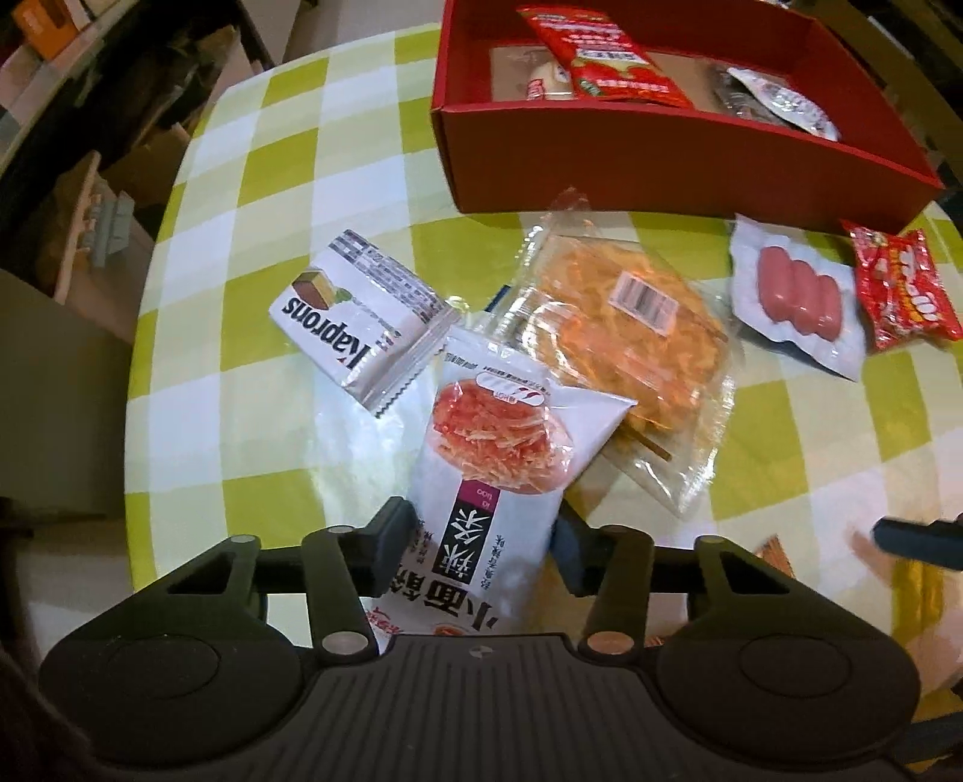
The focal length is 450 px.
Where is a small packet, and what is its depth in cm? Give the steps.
Location: (356, 310)
Endpoints: (319, 367), (406, 269)
Size in pixels = √((406 − 319)² + (367 − 269)²) = 131 px
Real size ≈ 5.6 cm
Distance = focal length × real size / size in pixels = 450 × 5.6 / 131 = 19.2 cm
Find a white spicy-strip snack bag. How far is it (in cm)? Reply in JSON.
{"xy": [510, 435], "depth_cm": 13.4}
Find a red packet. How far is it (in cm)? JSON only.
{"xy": [606, 66], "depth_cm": 16.3}
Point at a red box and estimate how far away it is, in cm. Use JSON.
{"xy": [510, 156], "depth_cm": 17.0}
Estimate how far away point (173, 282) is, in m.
0.221
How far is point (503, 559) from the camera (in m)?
0.131
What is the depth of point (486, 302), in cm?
19.8
